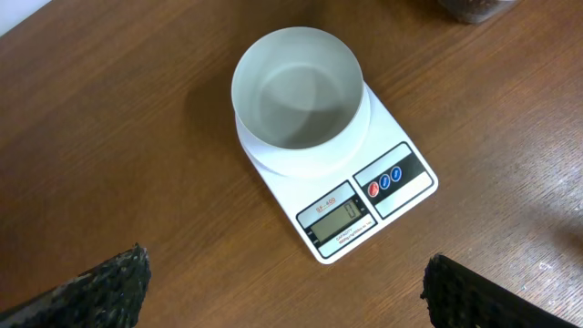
> Hey, is the white scale seen at [341, 205] within 20 in of your fingertips right now?
Yes
